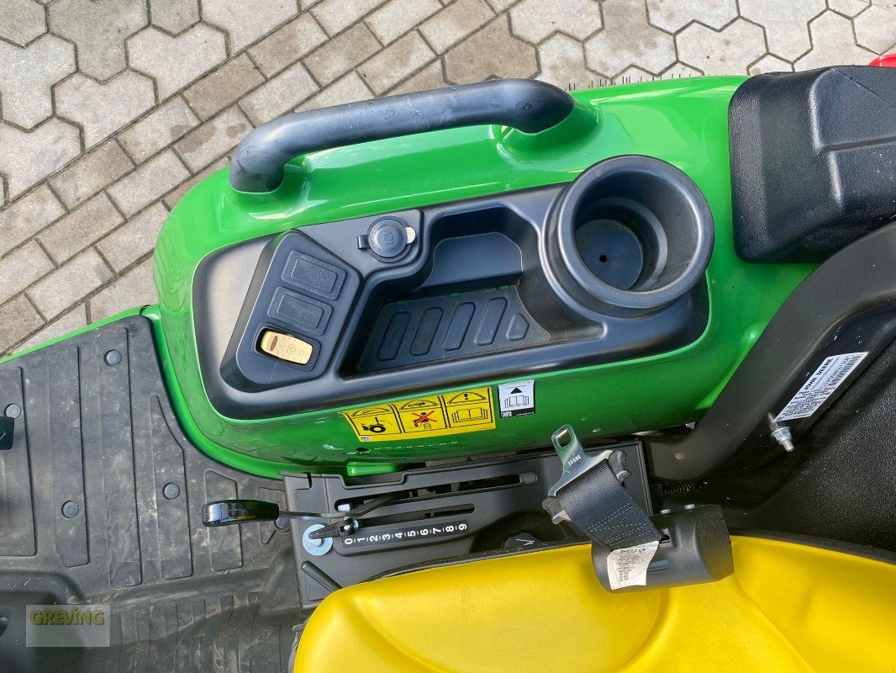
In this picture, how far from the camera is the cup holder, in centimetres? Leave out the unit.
77.6
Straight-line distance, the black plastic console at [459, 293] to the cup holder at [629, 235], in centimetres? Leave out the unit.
15.5
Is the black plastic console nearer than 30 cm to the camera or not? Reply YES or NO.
NO
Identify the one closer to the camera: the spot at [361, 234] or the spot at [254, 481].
spot at [361, 234]
